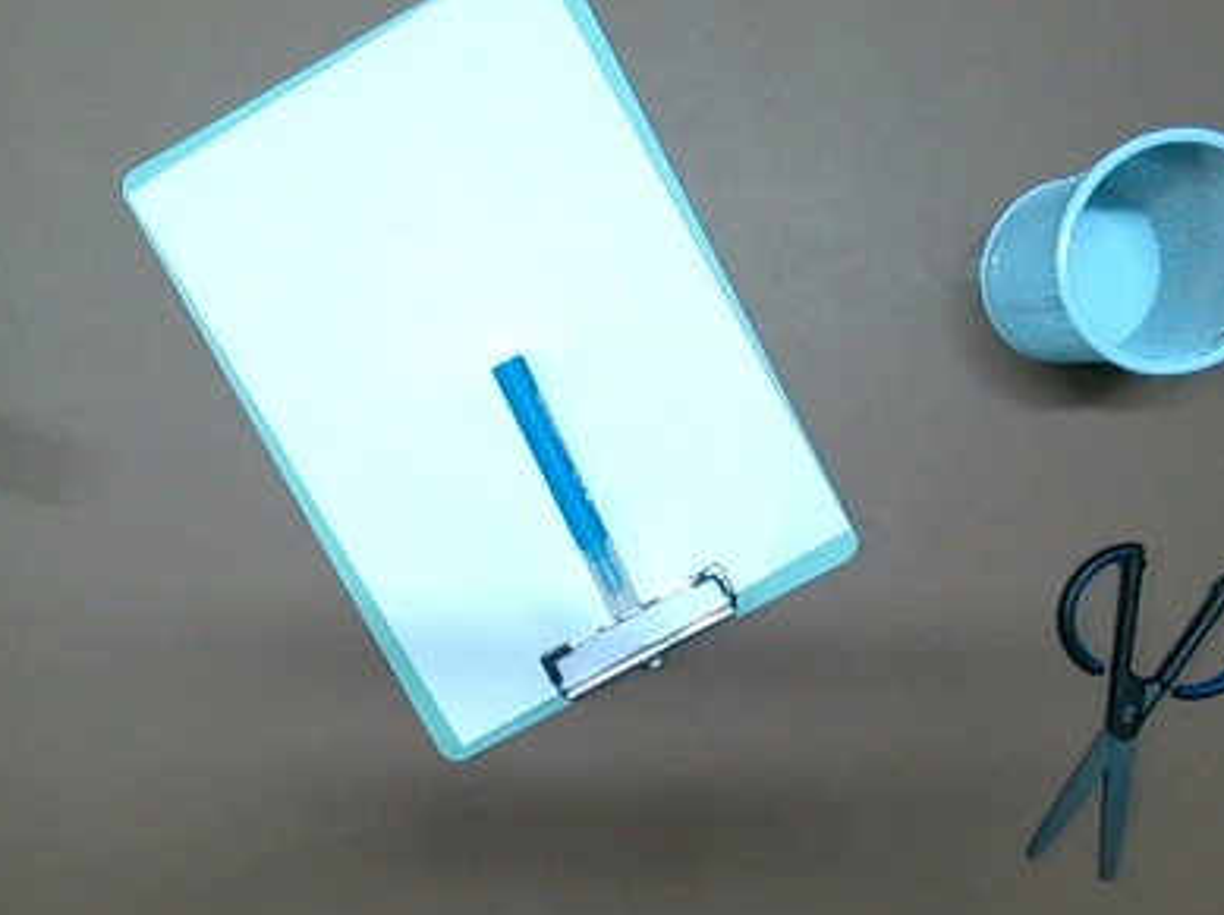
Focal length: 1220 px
1. Turn the image a quarter turn anticlockwise: which of the blue marker at [517, 382] or the scissors at [1134, 693] is then nearer the right-hand edge?
the scissors
2. Horizontally speaking, is the scissors at [1134, 693] between the blue marker at [517, 382] and the left edge of the image?
no
3. Suppose the robot is aiming for the scissors at [1134, 693] but is positioned above the blue marker at [517, 382] by mistake. To fix this, should it move right or left?
right
